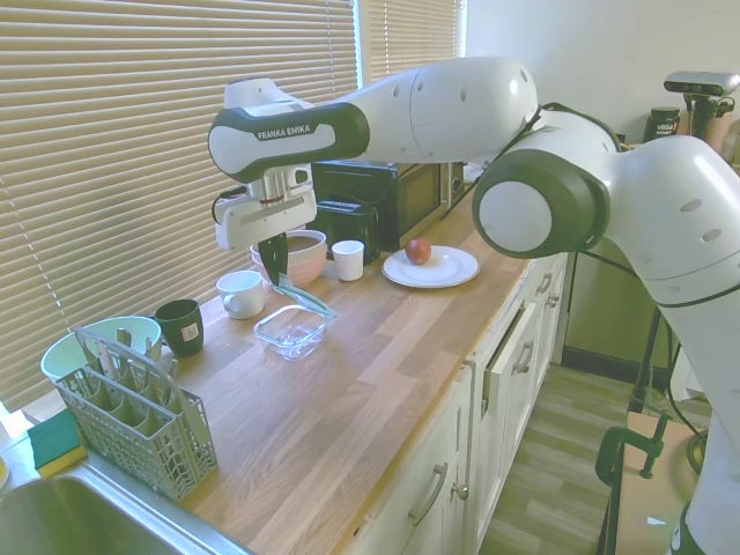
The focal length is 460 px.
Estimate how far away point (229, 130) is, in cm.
58.7
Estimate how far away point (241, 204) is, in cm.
73.9
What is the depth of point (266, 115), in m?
0.611
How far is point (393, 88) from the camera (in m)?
0.503
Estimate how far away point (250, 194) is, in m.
0.748
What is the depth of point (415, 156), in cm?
53.1
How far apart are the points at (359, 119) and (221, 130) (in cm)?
20.2
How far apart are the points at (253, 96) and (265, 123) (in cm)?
15.1
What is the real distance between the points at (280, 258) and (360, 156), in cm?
35.6
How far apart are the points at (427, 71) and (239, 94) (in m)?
0.315
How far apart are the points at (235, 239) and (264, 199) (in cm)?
8.3
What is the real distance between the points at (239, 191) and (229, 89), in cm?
15.3
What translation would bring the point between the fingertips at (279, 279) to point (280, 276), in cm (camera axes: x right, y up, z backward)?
0.5, 0.4, 1.3
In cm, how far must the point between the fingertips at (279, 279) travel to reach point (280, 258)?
4.6
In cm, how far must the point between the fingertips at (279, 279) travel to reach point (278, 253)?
5.4
